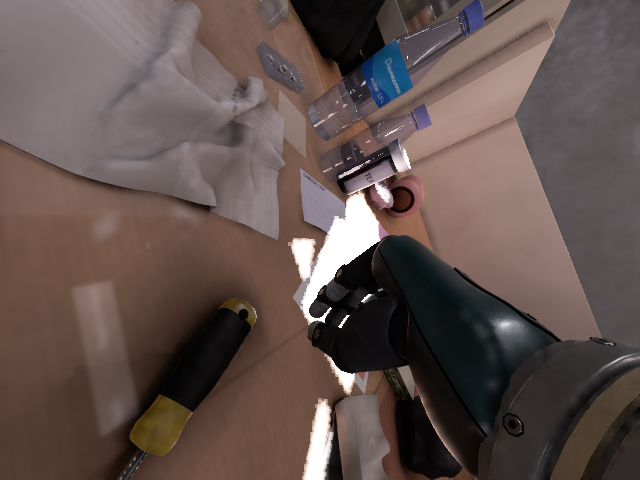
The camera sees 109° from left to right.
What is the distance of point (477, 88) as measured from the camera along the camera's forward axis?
81.7cm

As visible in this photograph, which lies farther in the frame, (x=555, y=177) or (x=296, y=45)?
(x=555, y=177)

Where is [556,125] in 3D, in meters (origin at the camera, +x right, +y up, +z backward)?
(2.150, 1.041, -2.082)

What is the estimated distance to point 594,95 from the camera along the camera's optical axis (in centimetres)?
194.9

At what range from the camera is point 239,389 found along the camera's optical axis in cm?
20.2

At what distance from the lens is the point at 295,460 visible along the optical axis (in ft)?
0.74

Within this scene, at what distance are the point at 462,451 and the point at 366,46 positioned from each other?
5.265 ft

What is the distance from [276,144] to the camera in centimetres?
35.5

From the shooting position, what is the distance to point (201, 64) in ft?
0.91

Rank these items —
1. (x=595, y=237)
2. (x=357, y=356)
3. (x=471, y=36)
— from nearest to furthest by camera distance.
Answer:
(x=357, y=356) → (x=471, y=36) → (x=595, y=237)

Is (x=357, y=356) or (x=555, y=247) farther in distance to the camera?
(x=555, y=247)

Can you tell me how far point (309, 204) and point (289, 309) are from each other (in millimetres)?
181

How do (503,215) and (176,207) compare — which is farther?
(503,215)

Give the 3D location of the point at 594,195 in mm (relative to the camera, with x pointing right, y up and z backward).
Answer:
(2390, 387, -1995)

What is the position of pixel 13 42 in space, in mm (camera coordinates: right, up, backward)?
(-198, 128, -148)

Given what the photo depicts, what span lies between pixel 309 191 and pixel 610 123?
3012 mm

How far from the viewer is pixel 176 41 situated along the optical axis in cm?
22.9

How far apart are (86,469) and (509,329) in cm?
21.3

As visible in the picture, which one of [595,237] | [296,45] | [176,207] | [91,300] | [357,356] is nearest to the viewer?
[357,356]

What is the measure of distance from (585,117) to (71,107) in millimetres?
3225

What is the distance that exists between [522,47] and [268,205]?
962 mm

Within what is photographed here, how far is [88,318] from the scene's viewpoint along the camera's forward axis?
14.0cm

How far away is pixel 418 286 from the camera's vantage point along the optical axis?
0.09 metres
